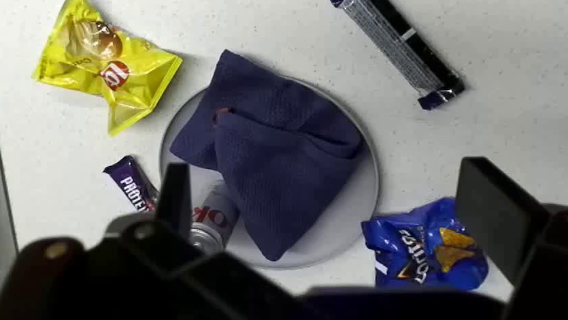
I need to know: is the point at (135, 171) over 40 cm from the camera? Return a boolean.
=> true
How far away from the viewer does the grey plate located at (339, 218) sit in centimetres? Round it.
=> 62 cm from the camera.
I need to know: is the point at (447, 67) over 35 cm from the camera? Return a boolean.
=> true
Camera distance of the point at (386, 84) in centimetres? Round it.
=> About 54 cm from the camera.
